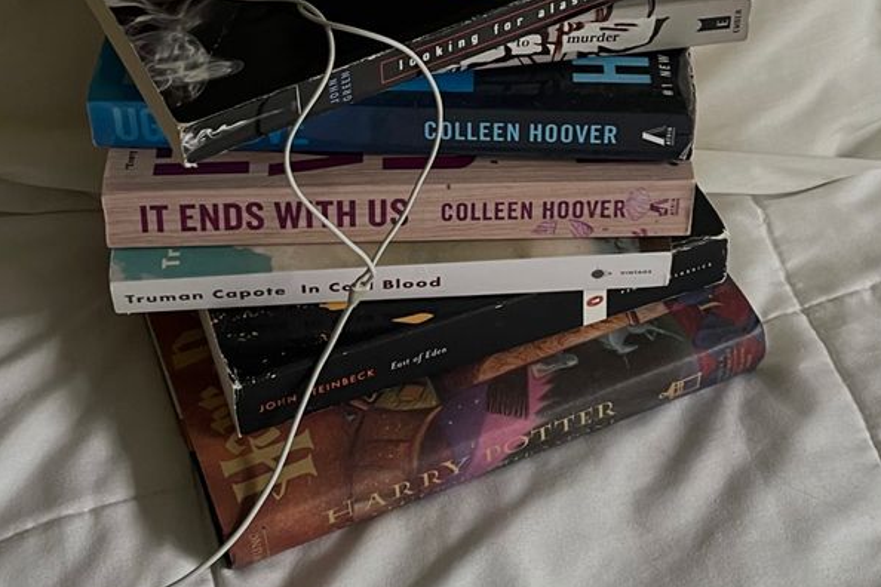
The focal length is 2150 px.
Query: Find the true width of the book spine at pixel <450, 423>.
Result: Maybe 1.4 inches.
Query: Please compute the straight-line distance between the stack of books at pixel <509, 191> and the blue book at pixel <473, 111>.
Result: My estimate is 1.3 inches.
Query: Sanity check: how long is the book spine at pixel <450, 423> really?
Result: Maybe 7.9 inches.
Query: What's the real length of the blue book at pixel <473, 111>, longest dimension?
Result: Probably 8.1 inches.
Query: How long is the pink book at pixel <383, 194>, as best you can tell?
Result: I'd say 8.0 inches.
